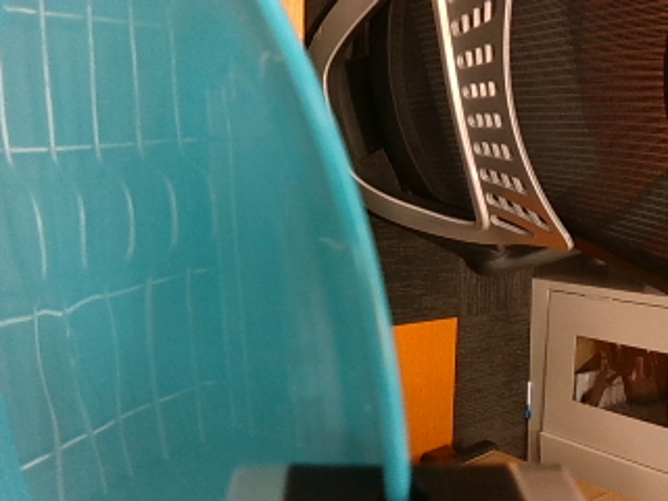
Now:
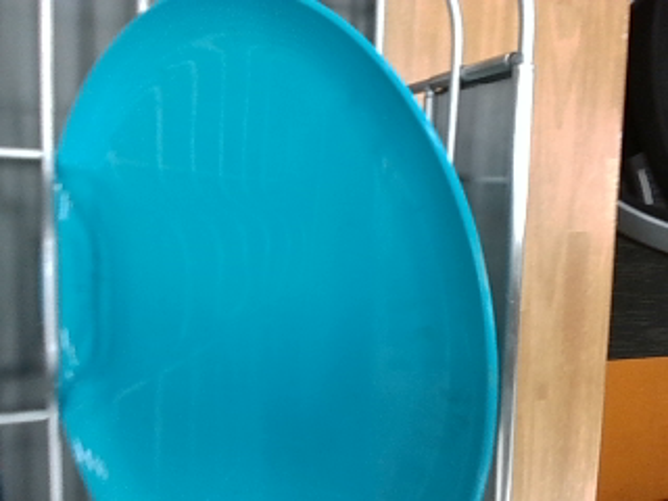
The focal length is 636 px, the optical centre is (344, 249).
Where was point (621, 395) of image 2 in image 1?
[404, 355]
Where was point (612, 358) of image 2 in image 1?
[395, 323]
